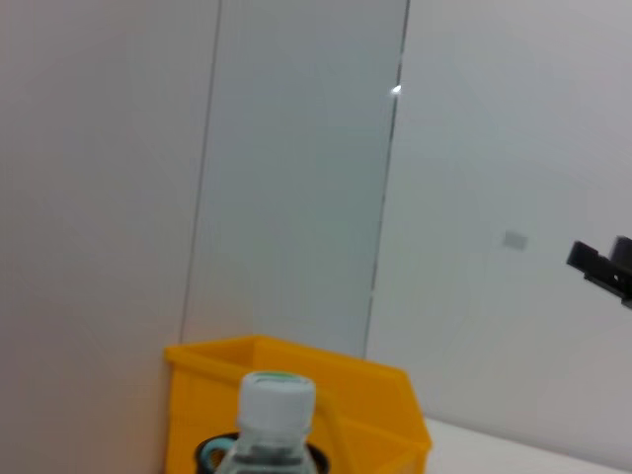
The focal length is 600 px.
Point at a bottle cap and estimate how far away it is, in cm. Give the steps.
Position in the image: (277, 400)
Opposite edges: (240, 400), (314, 403)
Span in the image = √((314 - 240)² + (403 - 400)²) = 74 px
Physical span ≈ 3.0 cm
Distance = focal length · physical span / span in the image = 600 · 3.0 / 74 = 24.3 cm
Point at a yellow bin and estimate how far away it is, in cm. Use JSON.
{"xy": [369, 429], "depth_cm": 58.0}
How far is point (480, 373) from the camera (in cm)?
83.5
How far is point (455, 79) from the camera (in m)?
0.860
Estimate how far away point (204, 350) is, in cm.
58.5
